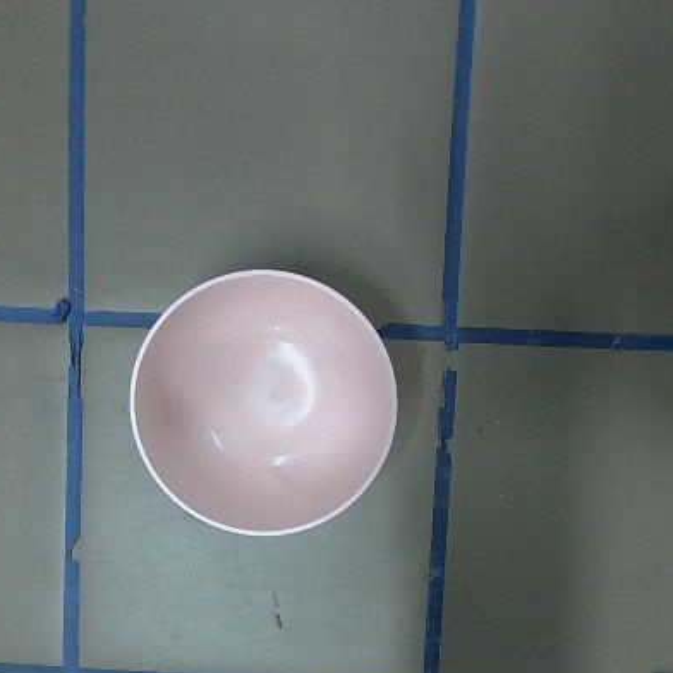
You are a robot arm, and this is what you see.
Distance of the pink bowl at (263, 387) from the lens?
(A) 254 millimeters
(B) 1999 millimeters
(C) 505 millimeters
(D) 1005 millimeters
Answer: (C)
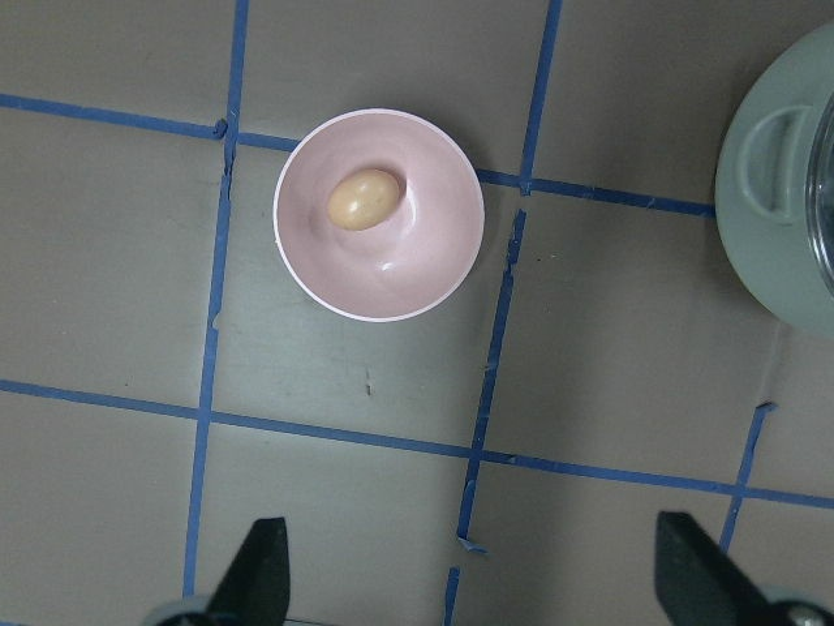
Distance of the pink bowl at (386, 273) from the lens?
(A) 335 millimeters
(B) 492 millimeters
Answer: (B)
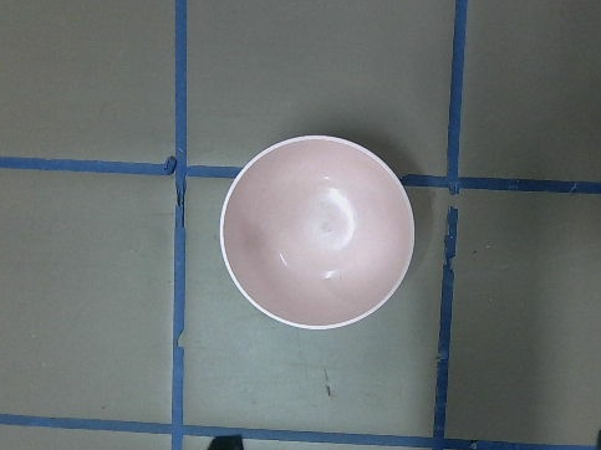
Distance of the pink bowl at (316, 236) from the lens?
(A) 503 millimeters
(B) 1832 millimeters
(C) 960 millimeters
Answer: (A)
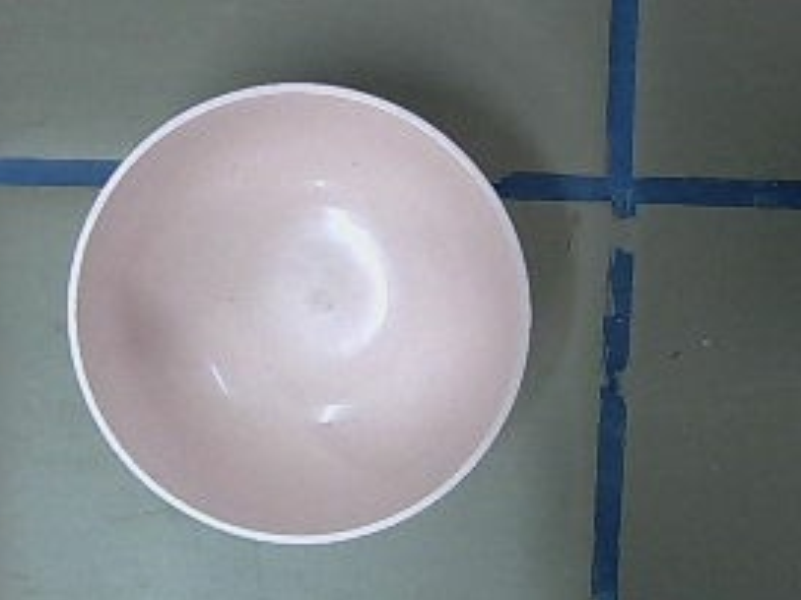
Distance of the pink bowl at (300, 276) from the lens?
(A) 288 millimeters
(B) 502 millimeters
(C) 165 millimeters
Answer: (B)
